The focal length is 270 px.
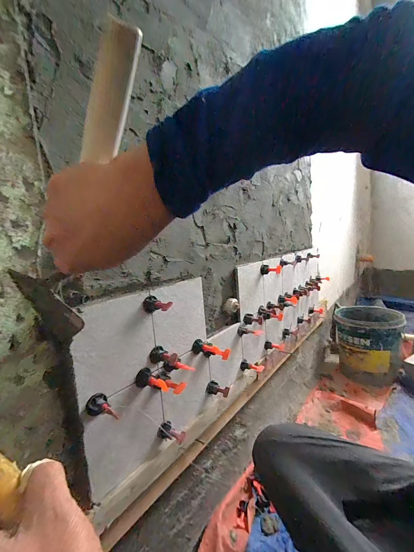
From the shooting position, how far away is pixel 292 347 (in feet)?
3.544

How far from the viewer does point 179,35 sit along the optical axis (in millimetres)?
548

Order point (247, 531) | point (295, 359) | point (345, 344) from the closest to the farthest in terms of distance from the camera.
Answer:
1. point (247, 531)
2. point (295, 359)
3. point (345, 344)

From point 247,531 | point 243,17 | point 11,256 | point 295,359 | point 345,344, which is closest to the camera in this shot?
point 11,256

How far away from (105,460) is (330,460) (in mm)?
373

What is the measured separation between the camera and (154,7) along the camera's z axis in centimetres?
49.8

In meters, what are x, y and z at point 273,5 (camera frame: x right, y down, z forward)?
(0.221, -0.901, 0.884)

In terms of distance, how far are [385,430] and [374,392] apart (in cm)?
26.6

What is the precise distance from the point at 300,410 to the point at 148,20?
134.8 cm

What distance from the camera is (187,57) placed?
0.572 meters

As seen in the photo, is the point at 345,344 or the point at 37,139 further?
the point at 345,344

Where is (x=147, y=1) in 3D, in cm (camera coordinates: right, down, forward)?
(-10.7, -49.8, 48.1)

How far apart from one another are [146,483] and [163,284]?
0.357m

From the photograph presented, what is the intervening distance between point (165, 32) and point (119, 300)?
521mm

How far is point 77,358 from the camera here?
1.235 feet

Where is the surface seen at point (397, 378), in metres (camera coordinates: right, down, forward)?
(0.925, 0.494, 1.286)

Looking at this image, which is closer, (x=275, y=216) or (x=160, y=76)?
(x=160, y=76)

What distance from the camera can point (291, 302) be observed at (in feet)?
3.095

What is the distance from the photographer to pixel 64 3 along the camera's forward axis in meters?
0.366

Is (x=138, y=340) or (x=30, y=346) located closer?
(x=30, y=346)

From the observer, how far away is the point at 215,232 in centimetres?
65.7

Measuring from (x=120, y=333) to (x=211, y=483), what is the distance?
53.4 cm

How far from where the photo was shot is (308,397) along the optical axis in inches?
49.17
